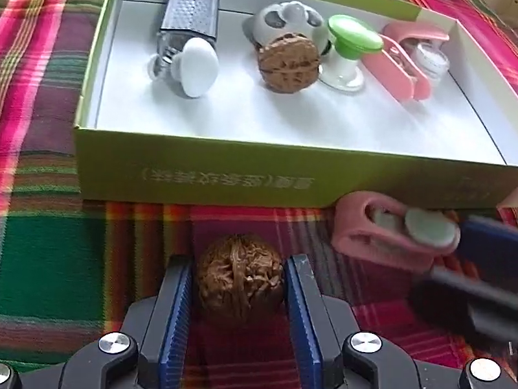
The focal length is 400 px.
Using the pink clip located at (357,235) as the anchor, say whether the wrinkled brown walnut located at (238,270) is right or left of it in the image.

left

Is the wrinkled brown walnut narrow enough to grasp if the fingers open to 2 inches?

yes

